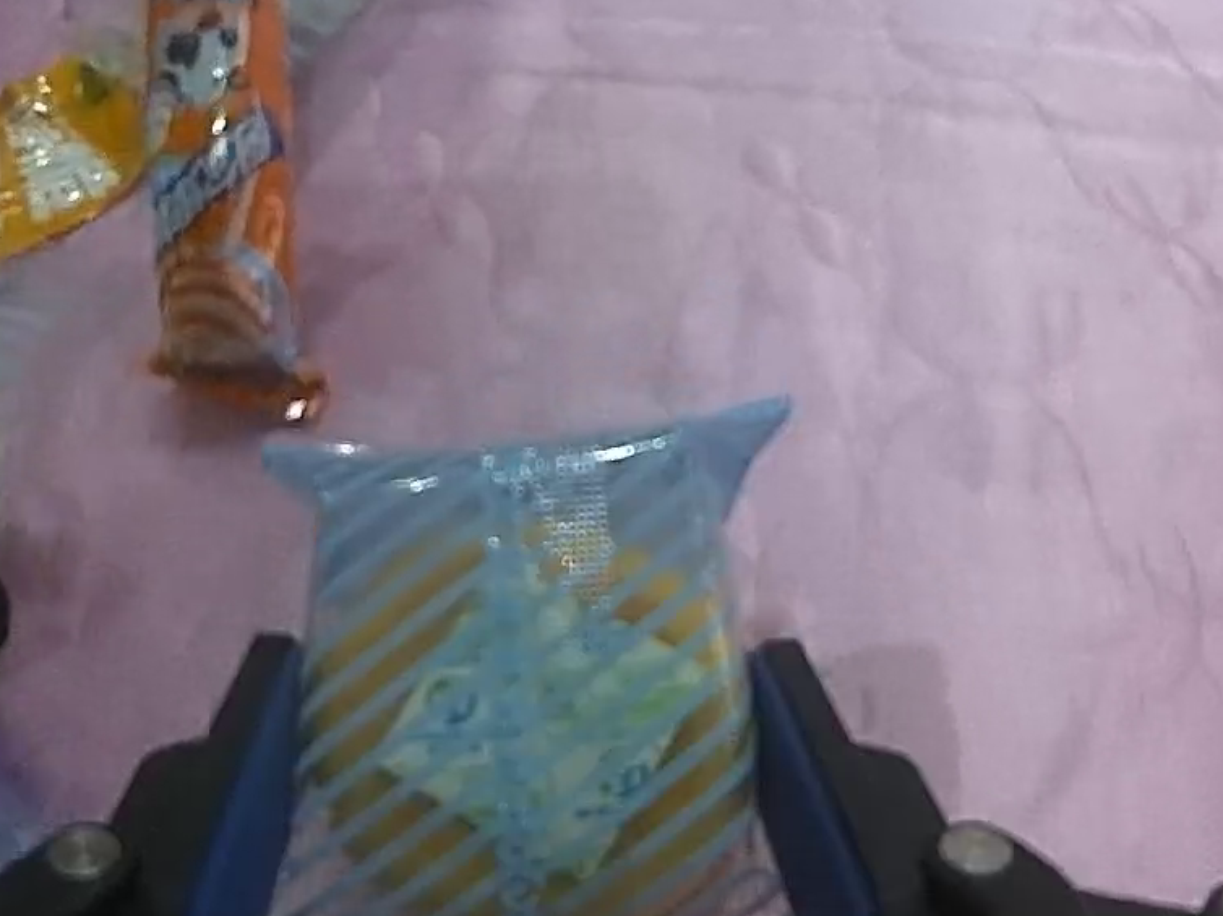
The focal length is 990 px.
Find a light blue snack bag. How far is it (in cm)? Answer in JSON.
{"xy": [524, 777], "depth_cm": 9.8}
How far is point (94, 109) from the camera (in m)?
0.227
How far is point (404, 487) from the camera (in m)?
0.117
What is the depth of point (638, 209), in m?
0.185
